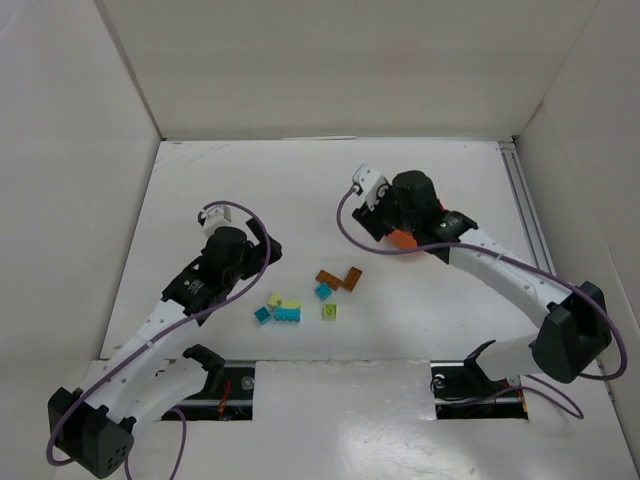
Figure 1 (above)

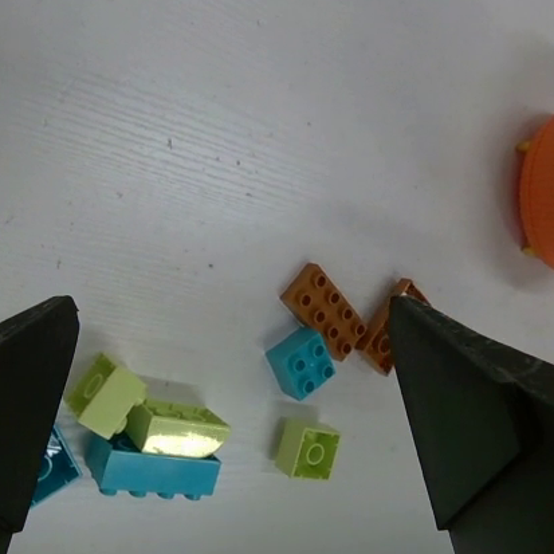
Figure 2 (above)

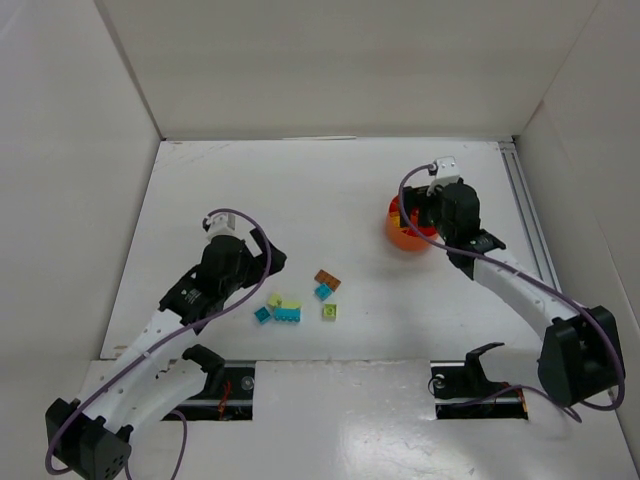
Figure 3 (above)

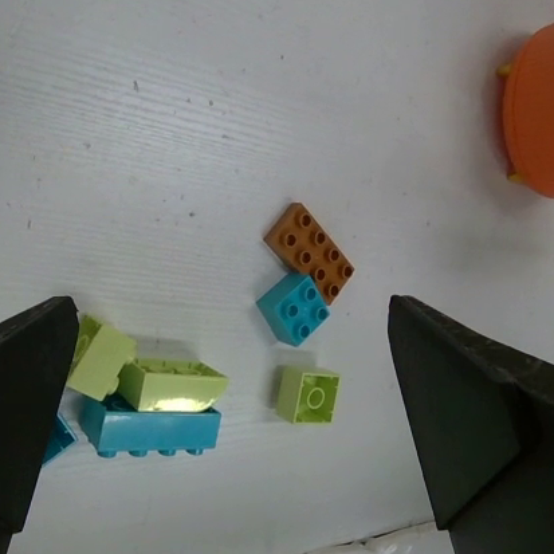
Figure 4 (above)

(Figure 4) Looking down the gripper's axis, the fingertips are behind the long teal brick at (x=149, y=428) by 11 mm.
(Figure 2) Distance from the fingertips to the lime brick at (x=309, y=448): 209 mm.
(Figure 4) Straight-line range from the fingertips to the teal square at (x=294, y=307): 164 mm.
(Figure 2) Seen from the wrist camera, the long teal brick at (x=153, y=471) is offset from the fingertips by 42 mm left.
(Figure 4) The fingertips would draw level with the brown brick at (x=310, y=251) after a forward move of 122 mm.
